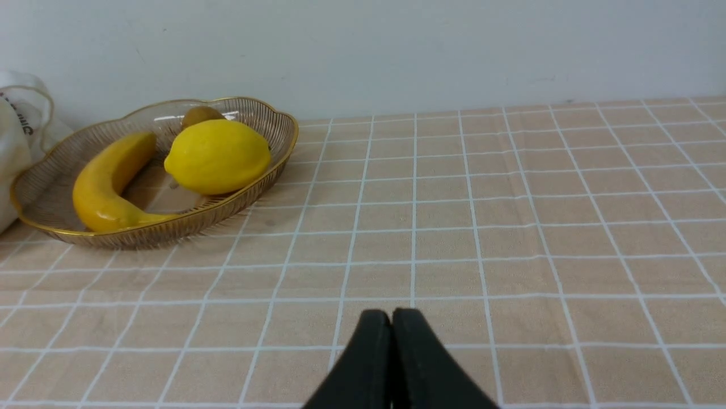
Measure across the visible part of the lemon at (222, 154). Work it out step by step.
Real size ≈ 8.9 cm
Opposite edges: (166, 170), (266, 142)
Apparent size = √((266 − 166)² + (170 − 142)²) = 104 px
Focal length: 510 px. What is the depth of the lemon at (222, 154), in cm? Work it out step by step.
Depth = focal length × real size ÷ apparent size = 510 × 8.9 ÷ 104 = 43.6 cm
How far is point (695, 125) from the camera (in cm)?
50.9
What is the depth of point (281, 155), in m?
0.483
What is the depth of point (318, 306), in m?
0.344
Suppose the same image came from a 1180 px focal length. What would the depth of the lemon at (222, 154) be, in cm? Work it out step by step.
Depth = focal length × real size ÷ apparent size = 1180 × 8.9 ÷ 104 = 101.0 cm
